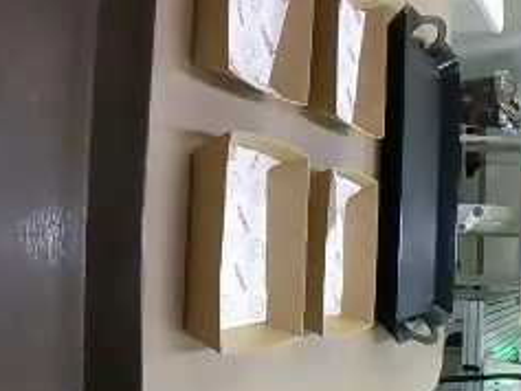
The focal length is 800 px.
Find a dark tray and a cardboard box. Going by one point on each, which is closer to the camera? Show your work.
Dark tray: at (434, 139), depth ≈ 107.6 cm
Cardboard box: at (218, 205), depth ≈ 49.6 cm
Compare the depths: 49.6 < 107.6
Closer: cardboard box
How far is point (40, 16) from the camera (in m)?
0.360
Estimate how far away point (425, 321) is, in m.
1.055
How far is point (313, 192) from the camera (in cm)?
66.5
